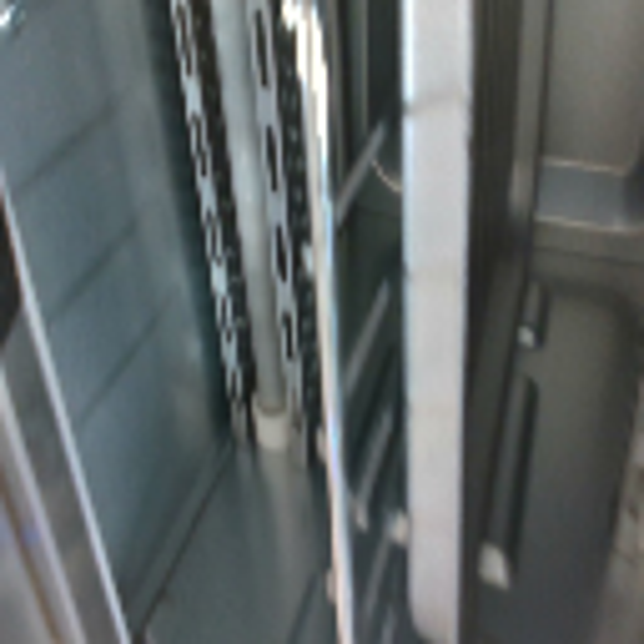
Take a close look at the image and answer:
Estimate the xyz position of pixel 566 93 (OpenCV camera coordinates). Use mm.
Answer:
(109, -76, 281)

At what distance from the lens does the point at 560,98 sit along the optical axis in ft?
0.92

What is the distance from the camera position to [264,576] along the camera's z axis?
195 millimetres

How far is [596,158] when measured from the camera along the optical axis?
0.937 ft

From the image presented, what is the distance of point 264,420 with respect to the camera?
0.707ft

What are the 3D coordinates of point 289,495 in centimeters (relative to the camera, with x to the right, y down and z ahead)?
(-1.1, 4.4, 21.0)

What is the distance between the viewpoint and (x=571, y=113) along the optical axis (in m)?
0.28

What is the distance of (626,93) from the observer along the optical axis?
0.27 meters

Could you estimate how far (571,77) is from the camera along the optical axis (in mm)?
279

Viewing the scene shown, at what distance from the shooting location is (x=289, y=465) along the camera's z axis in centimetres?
21.6

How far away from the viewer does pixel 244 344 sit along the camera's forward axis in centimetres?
21.2
